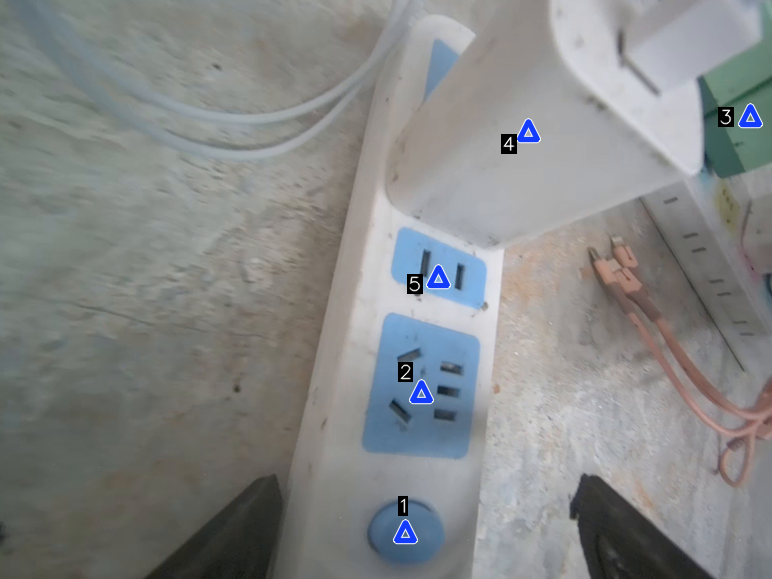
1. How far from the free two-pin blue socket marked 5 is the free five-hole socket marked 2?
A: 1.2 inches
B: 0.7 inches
A
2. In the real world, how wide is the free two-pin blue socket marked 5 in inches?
0.6 inches
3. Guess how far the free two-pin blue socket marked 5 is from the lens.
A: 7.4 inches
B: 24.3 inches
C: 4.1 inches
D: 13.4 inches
C
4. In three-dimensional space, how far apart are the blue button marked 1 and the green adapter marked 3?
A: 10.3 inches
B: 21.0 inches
A
